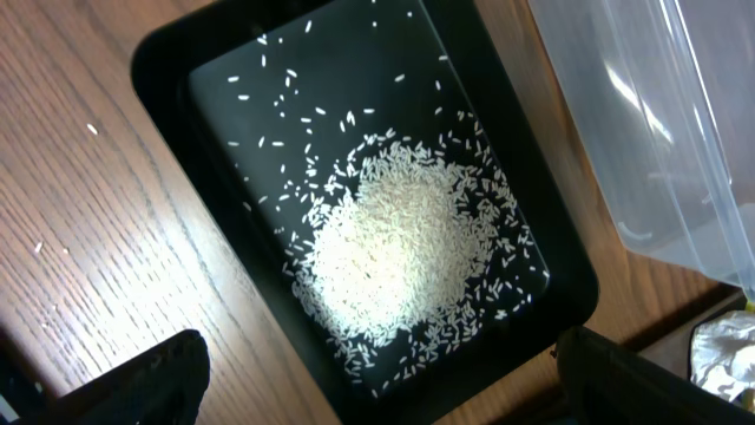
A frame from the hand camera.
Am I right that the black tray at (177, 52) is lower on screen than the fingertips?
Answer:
no
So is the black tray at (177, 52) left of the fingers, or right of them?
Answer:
left
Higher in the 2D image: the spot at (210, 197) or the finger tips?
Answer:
the spot at (210, 197)
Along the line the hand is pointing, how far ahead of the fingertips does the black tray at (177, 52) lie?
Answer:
155 mm
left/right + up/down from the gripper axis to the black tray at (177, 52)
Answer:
111 mm left; 60 mm up
